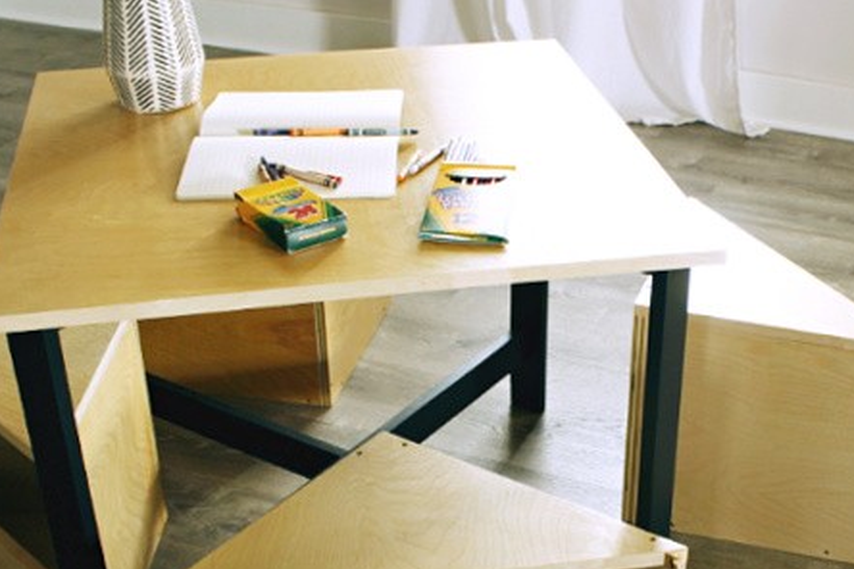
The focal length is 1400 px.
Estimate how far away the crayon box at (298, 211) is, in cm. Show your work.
Edge pixels: (247, 187), (330, 242)
Physical size ≈ 11.3 cm
Size in pixels = √((330 - 247)² + (242 - 187)²) = 100 px
Depth = focal length · physical size / size in pixels = 1400 · 11.3 / 100 = 158.2 cm
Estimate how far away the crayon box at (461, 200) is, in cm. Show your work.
Edge pixels: (423, 206), (509, 206)
Physical size ≈ 10.0 cm
Size in pixels = 509 - 423 = 86 px
Depth = focal length · physical size / size in pixels = 1400 · 10.0 / 86 = 162.8 cm
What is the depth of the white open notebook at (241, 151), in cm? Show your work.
Edge pixels: (189, 147), (400, 146)
Physical size ≈ 27.1 cm
Size in pixels = √((400 - 189)² + (147 - 146)²) = 211 px
Depth = focal length · physical size / size in pixels = 1400 · 27.1 / 211 = 179.8 cm
